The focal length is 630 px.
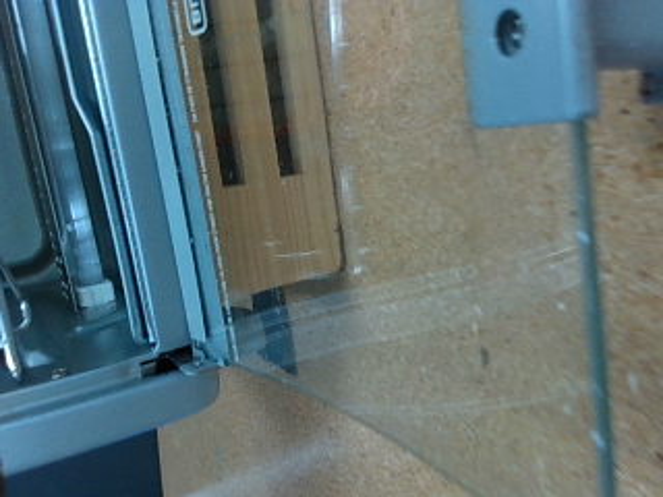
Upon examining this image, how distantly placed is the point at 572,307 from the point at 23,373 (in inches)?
7.53

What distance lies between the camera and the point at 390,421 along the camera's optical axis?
270mm

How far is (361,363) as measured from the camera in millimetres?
282

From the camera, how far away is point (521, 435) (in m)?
0.200

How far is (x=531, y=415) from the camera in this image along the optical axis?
0.194 meters

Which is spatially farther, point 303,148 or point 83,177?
point 83,177

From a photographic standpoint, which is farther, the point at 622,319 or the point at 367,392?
the point at 367,392

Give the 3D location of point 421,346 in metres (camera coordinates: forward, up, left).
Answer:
(0.238, -0.037, -0.030)

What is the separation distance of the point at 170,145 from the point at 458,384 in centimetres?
13.1

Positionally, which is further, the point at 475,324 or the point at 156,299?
the point at 156,299

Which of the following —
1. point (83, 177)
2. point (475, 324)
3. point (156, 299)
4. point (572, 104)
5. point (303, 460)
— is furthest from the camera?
point (303, 460)

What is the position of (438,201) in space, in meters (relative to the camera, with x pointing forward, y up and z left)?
(0.212, 0.015, -0.032)

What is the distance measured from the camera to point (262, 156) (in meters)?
0.248

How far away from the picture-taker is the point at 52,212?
1.094ft

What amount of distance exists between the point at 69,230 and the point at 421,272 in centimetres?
19.7

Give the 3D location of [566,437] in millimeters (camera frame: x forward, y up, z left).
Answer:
(183, -55, -64)

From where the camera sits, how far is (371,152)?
0.785ft

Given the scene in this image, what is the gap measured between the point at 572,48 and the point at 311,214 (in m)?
0.179

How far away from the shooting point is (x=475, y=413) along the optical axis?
21.8 cm

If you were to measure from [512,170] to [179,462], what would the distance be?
1.971 feet

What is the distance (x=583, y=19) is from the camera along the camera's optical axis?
0.090 metres

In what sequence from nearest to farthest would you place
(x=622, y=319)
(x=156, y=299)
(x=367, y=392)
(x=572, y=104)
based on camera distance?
(x=572, y=104) → (x=622, y=319) → (x=156, y=299) → (x=367, y=392)

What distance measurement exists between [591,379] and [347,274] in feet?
0.408
